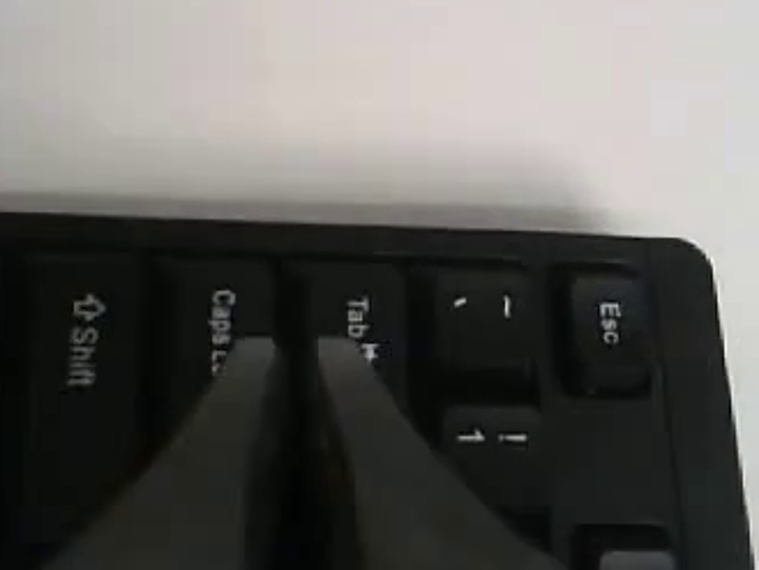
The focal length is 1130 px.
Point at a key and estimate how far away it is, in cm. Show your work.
Position in the image: (84, 439)
Endpoints: (28, 398), (136, 405)
Span in pixels = √((136 − 28)² + (405 − 398)²) = 108 px
Actual span ≈ 1.4 cm
Depth = focal length × actual span ÷ span in pixels = 1130 × 1.4 ÷ 108 = 14.6 cm
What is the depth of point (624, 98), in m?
0.202
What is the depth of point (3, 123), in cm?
18.2
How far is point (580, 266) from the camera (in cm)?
17.0
